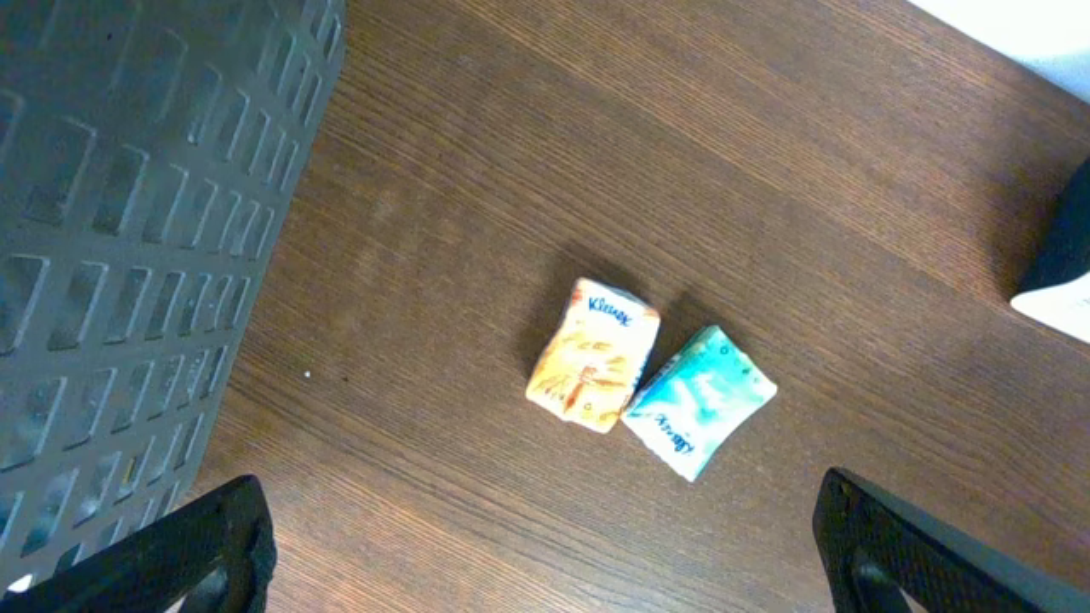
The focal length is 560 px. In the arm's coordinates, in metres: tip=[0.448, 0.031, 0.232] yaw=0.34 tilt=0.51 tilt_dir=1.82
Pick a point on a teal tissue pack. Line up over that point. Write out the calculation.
Teal tissue pack: at (699, 404)
Where the gripper would land: (526, 385)
Offset right in the picture ≈ 0.095 m
Offset up in the picture ≈ -0.009 m
Picture right, in the arm's axes = (cos(yaw), sin(yaw)) = (cos(0.34), sin(0.34)) = (0.943, 0.333)
Picture up, in the arm's axes = (-sin(yaw), cos(yaw)) = (-0.333, 0.943)
Move = offset right × picture right + offset up × picture up = 0.095 × (0.943, 0.333) + (-0.009) × (-0.333, 0.943) = (0.093, 0.023) m
New position = tip + move = (0.448, 0.031) + (0.093, 0.023) = (0.541, 0.054) m
Distance to move = √(0.093² + 0.023²) = 0.096 m
Already lined up (within 0.02 m)? 0.096 ≥ 0.02, so no
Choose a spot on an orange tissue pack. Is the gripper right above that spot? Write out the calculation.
Orange tissue pack: at (591, 356)
Where the gripper would land: (526, 385)
Offset right in the picture ≈ 0.035 m
Offset up in the picture ≈ 0.016 m
Picture right, in the arm's axes = (cos(yaw), sin(yaw)) = (cos(0.34), sin(0.34)) = (0.943, 0.333)
Picture up, in the arm's axes = (-sin(yaw), cos(yaw)) = (-0.333, 0.943)
Move = offset right × picture right + offset up × picture up = 0.035 × (0.943, 0.333) + 0.016 × (-0.333, 0.943) = (0.028, 0.027) m
New position = tip + move = (0.448, 0.031) + (0.028, 0.027) = (0.476, 0.058) m
Distance to move = √(0.028² + 0.027²) = 0.039 m
Lined up (within 0.02 m)? 0.039 ≥ 0.02, so no
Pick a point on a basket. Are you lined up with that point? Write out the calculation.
Basket: at (138, 256)
Where the gripper would land: (526, 385)
Offset right in the picture ≈ -0.129 m
Offset up in the picture ≈ 0.053 m
Picture right, in the arm's axes = (cos(yaw), sin(yaw)) = (cos(0.34), sin(0.34)) = (0.943, 0.333)
Picture up, in the arm's axes = (-sin(yaw), cos(yaw)) = (-0.333, 0.943)
Move = offset right × picture right + offset up × picture up = -0.129 × (0.943, 0.333) + 0.053 × (-0.333, 0.943) = (-0.139, 0.007) m
New position = tip + move = (0.448, 0.031) + (-0.139, 0.007) = (0.309, 0.038) m
Distance to move = √((-0.139)² + 0.007²) = 0.139 m
Lined up (within 0.02 m)? 0.139 ≥ 0.02, so no
